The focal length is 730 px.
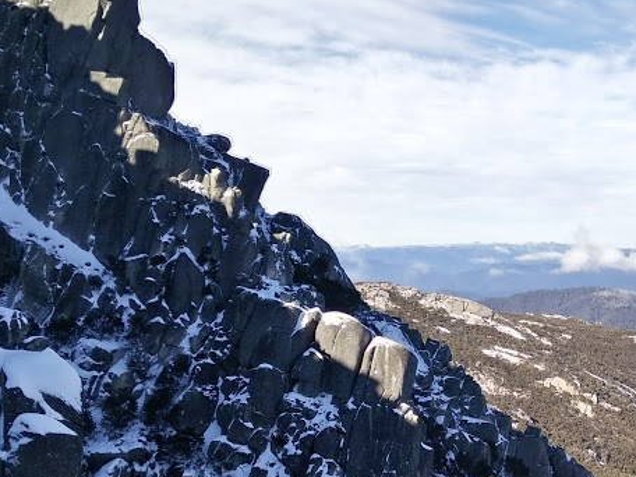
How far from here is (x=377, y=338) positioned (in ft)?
165

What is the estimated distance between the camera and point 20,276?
4946 centimetres

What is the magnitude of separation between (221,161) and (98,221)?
11.7 meters

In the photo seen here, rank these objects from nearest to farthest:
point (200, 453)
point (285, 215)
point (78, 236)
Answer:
point (200, 453) → point (78, 236) → point (285, 215)

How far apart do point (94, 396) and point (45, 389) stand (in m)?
15.4

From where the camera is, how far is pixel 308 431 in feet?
152

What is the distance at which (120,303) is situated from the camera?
5176cm

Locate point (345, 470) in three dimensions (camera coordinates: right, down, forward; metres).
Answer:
(1.70, 14.59, 44.76)

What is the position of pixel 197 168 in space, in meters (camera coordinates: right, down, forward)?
(-8.94, -5.12, 59.33)

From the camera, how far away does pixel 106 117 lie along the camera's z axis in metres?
57.9

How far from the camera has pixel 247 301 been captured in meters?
51.8

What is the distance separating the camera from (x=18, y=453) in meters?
30.3

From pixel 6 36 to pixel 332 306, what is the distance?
3133 cm

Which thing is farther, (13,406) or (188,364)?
(188,364)

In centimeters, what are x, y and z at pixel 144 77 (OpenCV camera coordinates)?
(-1291, -1200, 6088)

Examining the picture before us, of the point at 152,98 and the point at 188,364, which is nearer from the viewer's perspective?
the point at 188,364

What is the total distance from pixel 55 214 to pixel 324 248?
25.0m

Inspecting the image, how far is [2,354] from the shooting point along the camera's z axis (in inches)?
1382

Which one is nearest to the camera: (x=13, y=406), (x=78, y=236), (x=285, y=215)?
(x=13, y=406)

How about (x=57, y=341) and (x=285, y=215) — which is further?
(x=285, y=215)

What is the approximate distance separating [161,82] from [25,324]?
78.0ft

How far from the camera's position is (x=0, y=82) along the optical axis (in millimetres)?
56800

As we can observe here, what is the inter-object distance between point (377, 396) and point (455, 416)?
36.2 feet
